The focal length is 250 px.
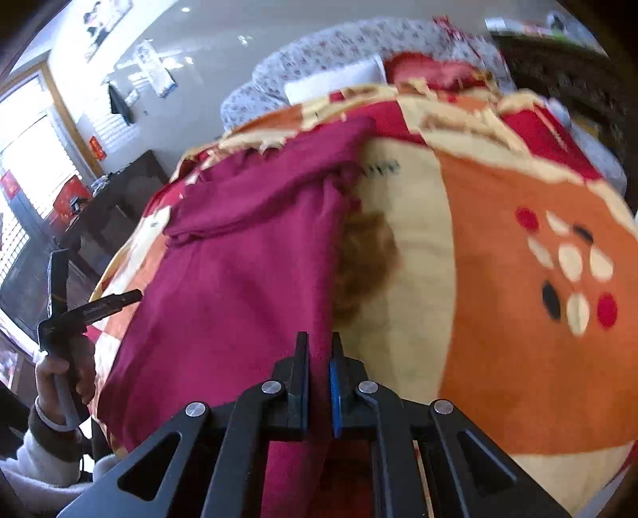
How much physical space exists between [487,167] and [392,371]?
0.267 m

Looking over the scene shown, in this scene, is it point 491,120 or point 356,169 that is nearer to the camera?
point 356,169

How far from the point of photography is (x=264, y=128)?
1.911 ft

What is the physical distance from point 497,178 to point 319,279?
25.4cm

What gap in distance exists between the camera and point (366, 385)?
0.258 feet

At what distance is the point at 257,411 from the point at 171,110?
191.8 cm

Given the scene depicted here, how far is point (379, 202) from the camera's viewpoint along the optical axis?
24.8 cm

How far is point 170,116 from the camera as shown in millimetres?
1239

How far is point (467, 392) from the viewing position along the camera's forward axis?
122 millimetres

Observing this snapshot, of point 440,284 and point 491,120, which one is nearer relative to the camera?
point 440,284

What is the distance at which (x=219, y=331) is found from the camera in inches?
8.64

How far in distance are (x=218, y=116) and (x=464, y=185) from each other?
1.560m

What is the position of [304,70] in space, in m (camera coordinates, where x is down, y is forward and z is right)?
(-0.847, 0.752, -0.040)

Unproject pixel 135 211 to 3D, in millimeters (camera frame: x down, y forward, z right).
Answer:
(-625, 1874, -1760)

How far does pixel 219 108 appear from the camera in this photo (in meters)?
1.180

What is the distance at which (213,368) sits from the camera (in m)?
0.195

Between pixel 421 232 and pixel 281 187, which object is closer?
pixel 421 232

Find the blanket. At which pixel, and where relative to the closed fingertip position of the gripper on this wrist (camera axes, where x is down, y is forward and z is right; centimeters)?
(498, 318), offset (-0.4, 1.1, 13.4)
